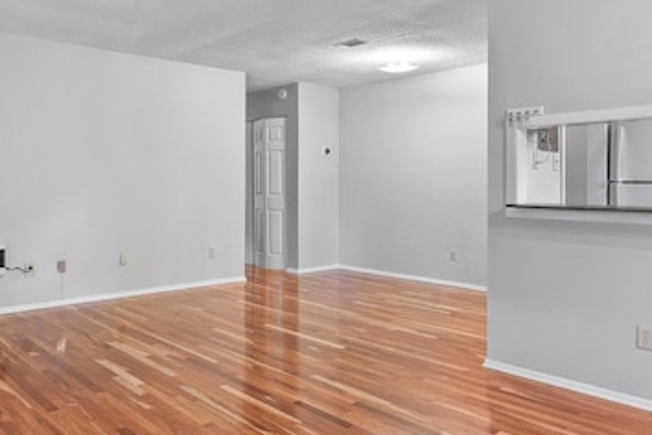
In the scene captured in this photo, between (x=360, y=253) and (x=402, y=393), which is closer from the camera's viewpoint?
(x=402, y=393)

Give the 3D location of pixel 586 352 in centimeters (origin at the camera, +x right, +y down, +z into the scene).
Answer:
(140, 73, 347)

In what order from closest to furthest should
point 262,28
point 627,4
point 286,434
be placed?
point 286,434 < point 627,4 < point 262,28

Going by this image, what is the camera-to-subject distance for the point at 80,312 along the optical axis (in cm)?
483

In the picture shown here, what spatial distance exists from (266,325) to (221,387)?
151cm

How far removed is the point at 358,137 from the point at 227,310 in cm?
342

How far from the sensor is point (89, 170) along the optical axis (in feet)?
17.3

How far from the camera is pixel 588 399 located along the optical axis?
337cm

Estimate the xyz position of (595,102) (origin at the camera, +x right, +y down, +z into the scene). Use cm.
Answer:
(144, -64, 336)

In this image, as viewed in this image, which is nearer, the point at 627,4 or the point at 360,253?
the point at 627,4

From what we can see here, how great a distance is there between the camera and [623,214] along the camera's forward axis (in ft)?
10.8

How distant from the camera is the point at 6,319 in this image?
4.46m

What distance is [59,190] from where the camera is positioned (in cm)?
504

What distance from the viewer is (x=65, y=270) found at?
511cm

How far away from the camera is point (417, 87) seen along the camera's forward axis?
275 inches

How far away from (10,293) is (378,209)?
4.47 meters

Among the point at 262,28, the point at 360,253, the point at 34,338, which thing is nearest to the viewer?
the point at 34,338

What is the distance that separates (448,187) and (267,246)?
2523 millimetres

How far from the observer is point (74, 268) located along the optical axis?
204 inches

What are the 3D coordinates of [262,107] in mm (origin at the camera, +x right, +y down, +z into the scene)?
(-908, -1541, 7884)

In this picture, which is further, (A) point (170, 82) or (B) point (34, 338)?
(A) point (170, 82)

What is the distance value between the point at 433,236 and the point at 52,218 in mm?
4229

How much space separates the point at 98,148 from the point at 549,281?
4047 millimetres
